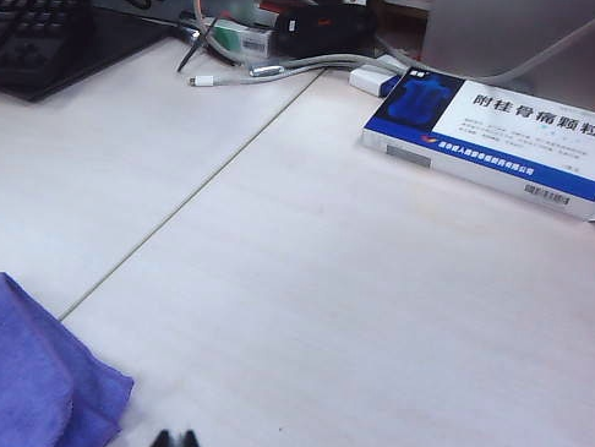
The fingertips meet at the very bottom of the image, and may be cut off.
Along the gripper's pointing direction, the blue-and-white box located at x=495, y=132 lies ahead of the fingertips by 0.375m.
The left/right displacement of the blue-and-white box located at x=495, y=132 relative to the tool tip is 0.223m to the right.
